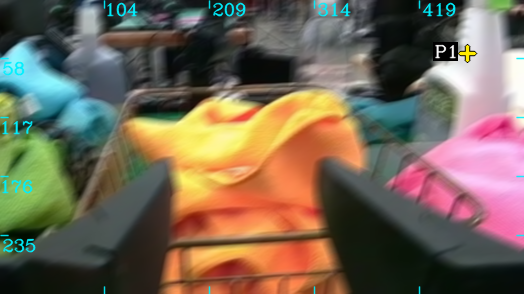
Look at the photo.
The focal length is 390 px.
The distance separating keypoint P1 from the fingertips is 44 cm.
